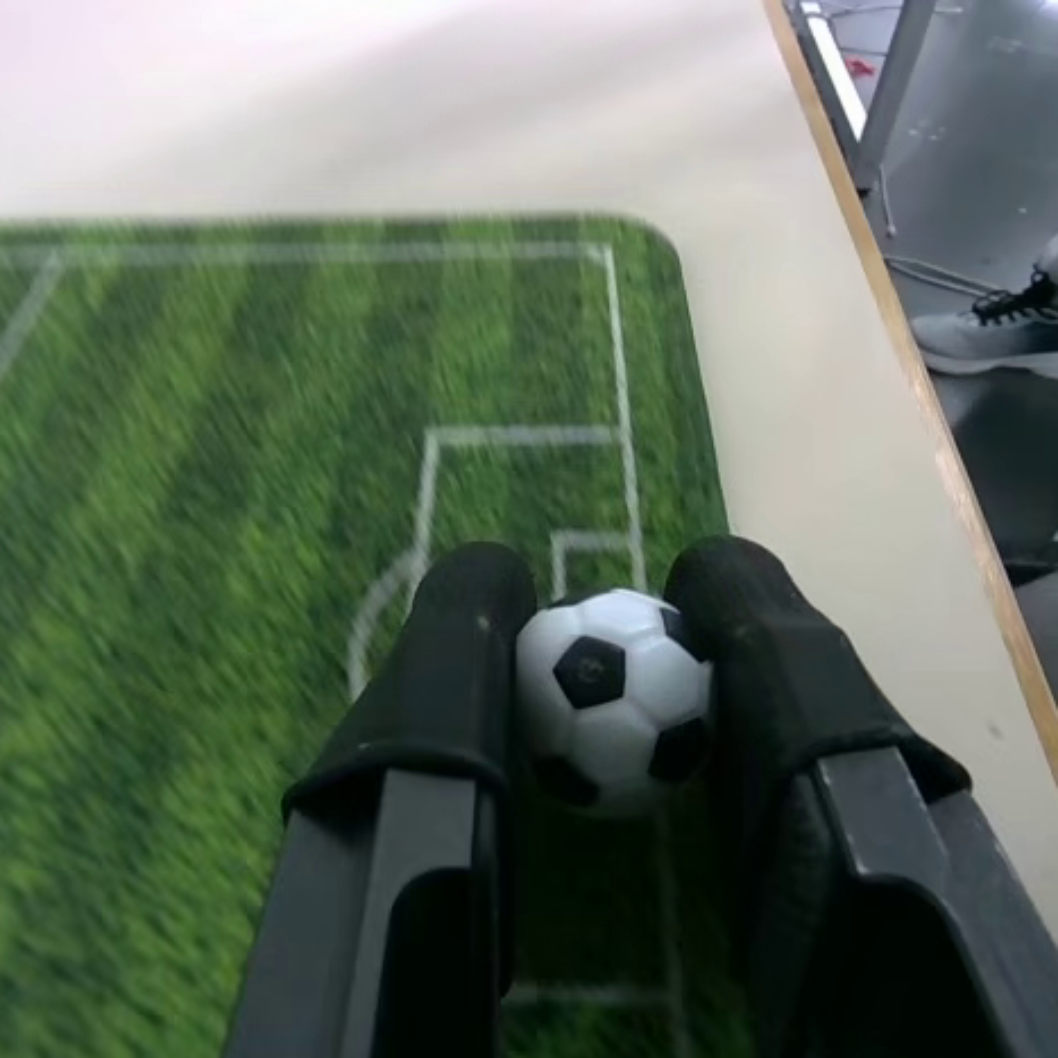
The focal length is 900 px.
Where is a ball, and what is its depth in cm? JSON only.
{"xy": [615, 678], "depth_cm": 8.0}
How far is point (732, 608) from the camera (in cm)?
8.0
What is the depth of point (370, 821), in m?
0.06
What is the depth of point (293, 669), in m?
0.12
